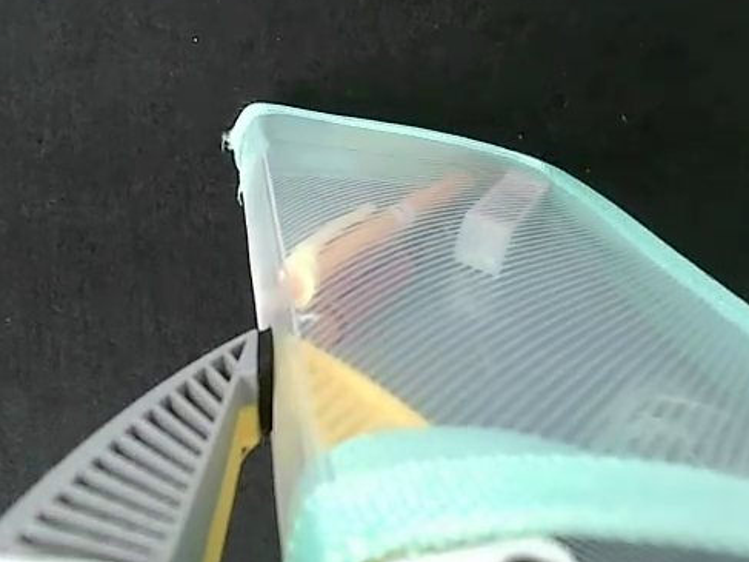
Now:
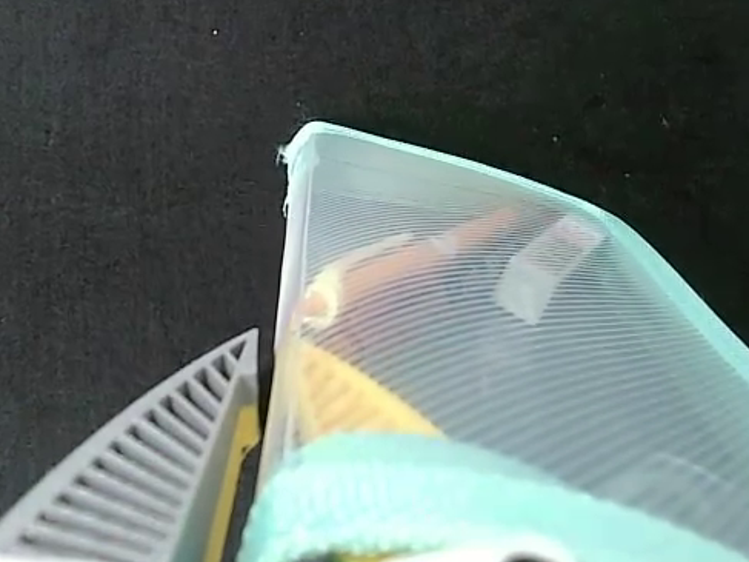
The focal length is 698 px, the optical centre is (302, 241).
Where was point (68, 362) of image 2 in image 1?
[70, 355]
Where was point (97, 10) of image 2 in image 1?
[81, 21]
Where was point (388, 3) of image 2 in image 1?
[361, 8]
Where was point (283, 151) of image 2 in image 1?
moved
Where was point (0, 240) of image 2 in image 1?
[0, 244]
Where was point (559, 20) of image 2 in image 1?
[524, 21]
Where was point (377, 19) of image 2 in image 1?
[351, 23]
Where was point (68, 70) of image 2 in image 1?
[56, 80]
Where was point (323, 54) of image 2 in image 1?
[300, 59]
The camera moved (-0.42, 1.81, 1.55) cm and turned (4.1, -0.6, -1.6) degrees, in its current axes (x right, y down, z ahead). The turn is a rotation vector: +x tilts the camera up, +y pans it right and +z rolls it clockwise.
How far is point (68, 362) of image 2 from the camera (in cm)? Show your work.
Same point in image 1: (70, 355)
Lens distortion: small
Corrected for the turn = (70, 355) rotated by (-4.1, 0.6, 1.6) degrees = (71, 400)
Disparity in y = 400 - 362 = 38 px
Pixels from centre = 400 - 241 = 159 px
Depth = (focal length * move down - pixels from centre * move ahead) / disparity = (698 * 1.81 - 159 * 1.55) / 38 = (1263.38 - 246.45) / 38 = 1016.93 / 38 = 26.8 cm
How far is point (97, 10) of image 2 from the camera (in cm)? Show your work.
Same point in image 1: (81, 21)
Lens distortion: small
Corrected for the turn = (81, 21) rotated by (-4.1, 0.6, 1.6) degrees = (99, 70)
Disparity in y = 70 - 10 = 60 px
Pixels from centre = 70 - 241 = -171 px
Depth = (focal length * move down - pixels from centre * move ahead) / disparity = (698 * 1.81 - (-171) * 1.55) / 60 = (1263.38 - (-265.05)) / 60 = 1528.43 / 60 = 25.5 cm
